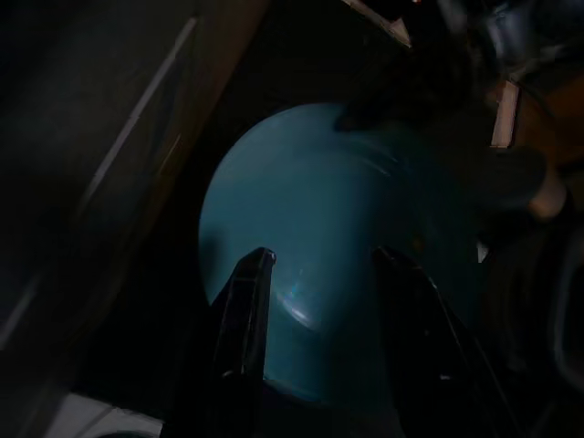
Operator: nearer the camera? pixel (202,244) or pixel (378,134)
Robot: Pixel (202,244).
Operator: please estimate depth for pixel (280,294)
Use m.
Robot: 0.218 m.
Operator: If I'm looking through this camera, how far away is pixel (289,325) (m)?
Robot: 0.230 m.
